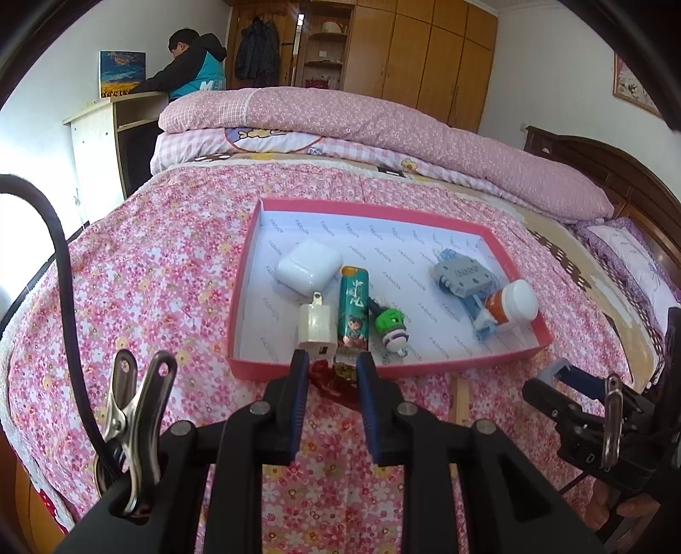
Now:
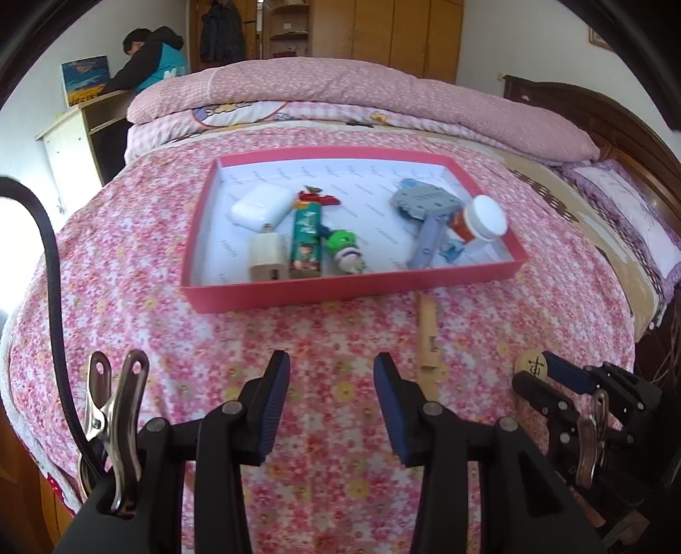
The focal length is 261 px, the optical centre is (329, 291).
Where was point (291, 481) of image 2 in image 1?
[326, 546]
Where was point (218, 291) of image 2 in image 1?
[269, 368]
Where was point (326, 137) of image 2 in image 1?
[362, 184]
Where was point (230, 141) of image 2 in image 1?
[265, 173]
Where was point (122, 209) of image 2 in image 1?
[147, 230]
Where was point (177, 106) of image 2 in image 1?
[210, 122]
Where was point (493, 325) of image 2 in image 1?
[513, 405]
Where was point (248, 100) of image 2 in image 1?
[283, 129]
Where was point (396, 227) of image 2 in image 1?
[436, 303]
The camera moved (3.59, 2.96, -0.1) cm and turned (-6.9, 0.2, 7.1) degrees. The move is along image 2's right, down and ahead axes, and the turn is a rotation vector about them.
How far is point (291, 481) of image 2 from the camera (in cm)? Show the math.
Same point in image 1: (326, 546)
Lens distortion: too large to triangulate
Depth by eye ~ 11.5 cm
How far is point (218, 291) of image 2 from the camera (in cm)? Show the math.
Same point in image 1: (269, 368)
Lens distortion: too large to triangulate
Depth by eye ~ 14.6 cm
